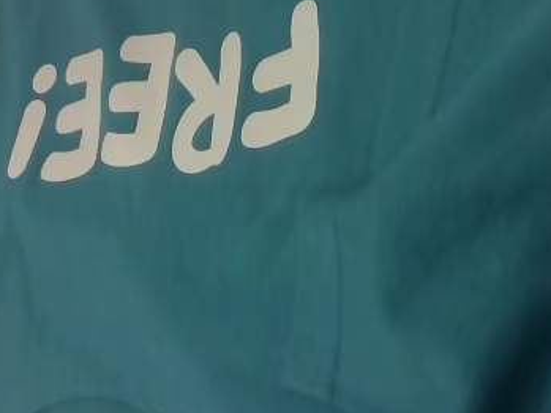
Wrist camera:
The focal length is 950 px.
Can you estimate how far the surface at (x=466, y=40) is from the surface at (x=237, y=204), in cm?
9.7
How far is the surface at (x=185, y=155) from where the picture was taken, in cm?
34.4
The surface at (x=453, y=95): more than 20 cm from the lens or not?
Yes.
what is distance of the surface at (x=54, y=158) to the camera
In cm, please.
40.5
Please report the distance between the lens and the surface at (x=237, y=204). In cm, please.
31.8
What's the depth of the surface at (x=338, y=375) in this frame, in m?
0.267
